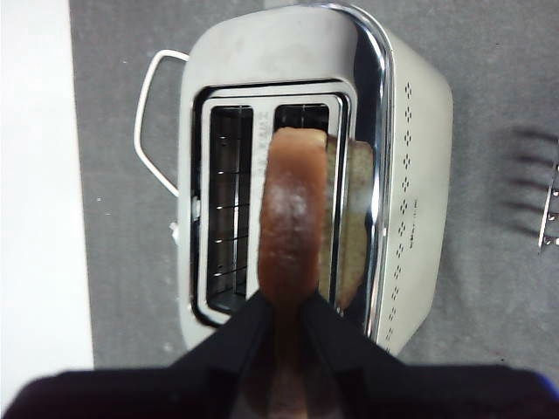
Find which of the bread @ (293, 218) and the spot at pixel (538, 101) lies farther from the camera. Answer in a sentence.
The spot at pixel (538, 101) lies farther out.

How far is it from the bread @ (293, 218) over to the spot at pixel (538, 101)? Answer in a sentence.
It comes to 0.303 m.

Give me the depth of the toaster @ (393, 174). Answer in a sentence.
I'd estimate 0.218 m.

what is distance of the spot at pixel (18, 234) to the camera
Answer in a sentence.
I'd say 0.597 m.

